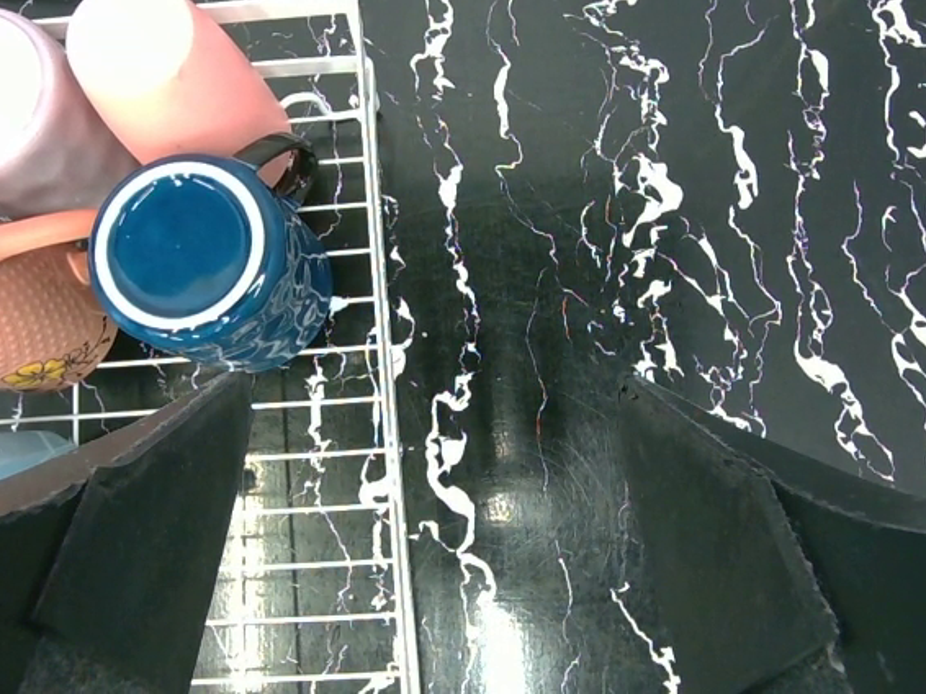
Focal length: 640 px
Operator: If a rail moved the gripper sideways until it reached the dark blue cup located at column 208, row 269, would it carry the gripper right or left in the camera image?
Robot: Left
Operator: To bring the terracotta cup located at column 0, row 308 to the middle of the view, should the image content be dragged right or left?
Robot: Right
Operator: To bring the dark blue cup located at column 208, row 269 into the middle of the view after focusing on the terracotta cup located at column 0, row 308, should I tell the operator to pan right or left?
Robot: Right
